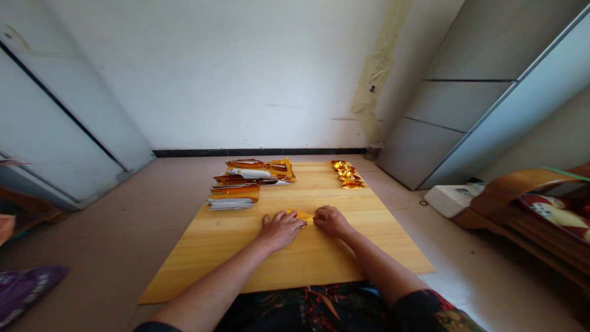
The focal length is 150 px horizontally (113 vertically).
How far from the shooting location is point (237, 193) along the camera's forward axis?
1.773 ft

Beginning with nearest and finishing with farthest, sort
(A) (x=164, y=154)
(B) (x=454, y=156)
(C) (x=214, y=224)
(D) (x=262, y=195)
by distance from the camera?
1. (C) (x=214, y=224)
2. (D) (x=262, y=195)
3. (B) (x=454, y=156)
4. (A) (x=164, y=154)

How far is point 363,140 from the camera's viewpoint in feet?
6.038

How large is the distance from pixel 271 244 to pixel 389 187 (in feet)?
4.858

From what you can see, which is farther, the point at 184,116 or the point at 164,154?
the point at 164,154

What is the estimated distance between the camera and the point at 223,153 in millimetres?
1869

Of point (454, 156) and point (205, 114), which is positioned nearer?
point (454, 156)

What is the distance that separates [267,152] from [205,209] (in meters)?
1.517

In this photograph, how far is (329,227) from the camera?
0.388 meters

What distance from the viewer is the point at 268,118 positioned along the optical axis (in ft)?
5.158

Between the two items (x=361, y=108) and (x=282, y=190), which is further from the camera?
(x=361, y=108)

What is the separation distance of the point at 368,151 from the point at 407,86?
0.912m

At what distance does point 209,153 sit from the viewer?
1856 mm

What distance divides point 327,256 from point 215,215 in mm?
341

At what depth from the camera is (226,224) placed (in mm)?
446

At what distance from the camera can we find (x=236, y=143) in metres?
1.739

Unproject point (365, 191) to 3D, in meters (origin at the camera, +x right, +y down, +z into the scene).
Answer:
(0.272, 0.131, 0.580)

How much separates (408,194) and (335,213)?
52.45 inches

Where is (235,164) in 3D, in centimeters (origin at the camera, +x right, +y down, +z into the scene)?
(-24.9, -0.8, 67.4)

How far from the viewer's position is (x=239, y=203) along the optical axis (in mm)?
463

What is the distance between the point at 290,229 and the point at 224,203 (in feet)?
0.698

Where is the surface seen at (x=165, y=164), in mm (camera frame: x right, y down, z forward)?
(-1328, -22, 1703)

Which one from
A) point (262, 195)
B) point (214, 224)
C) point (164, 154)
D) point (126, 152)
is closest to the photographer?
point (214, 224)
